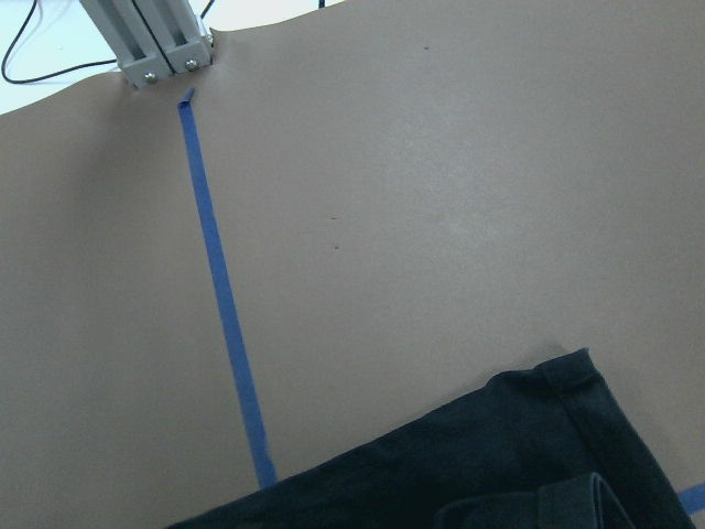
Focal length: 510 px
Measured in 3D, the distance from the spot at pixel 628,374 to the spot at pixel 681,111 is 18.3 cm.
Relative to the spot at pixel 206,373, the spot at pixel 141,236 is further back by 4.8 cm.
Measured from the camera, the spot at pixel 30,396 is 29.8 cm away.
Of the spot at pixel 343,421 and the spot at pixel 681,111, the camera is farther from the spot at pixel 681,111.
Going straight from the spot at pixel 206,373 to the spot at pixel 675,218 covers 28.5 cm.
The estimated distance from the spot at pixel 343,421 to the spot at pixel 30,396 is 18.7 cm.
